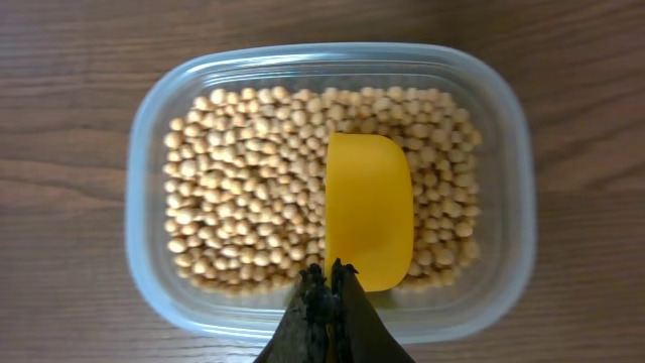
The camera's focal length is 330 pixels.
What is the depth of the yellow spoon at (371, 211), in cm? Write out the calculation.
Physical size ≈ 3.2 cm
Edge pixels: (325, 211), (412, 212)
Size in the image = √((412 − 325)² + (212 − 211)²) = 87 px
Distance from the camera = focal length × physical size / size in the image = 330 × 3.2 / 87 = 12.1 cm
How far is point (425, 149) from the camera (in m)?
0.147
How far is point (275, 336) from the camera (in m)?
0.063
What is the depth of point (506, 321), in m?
0.188
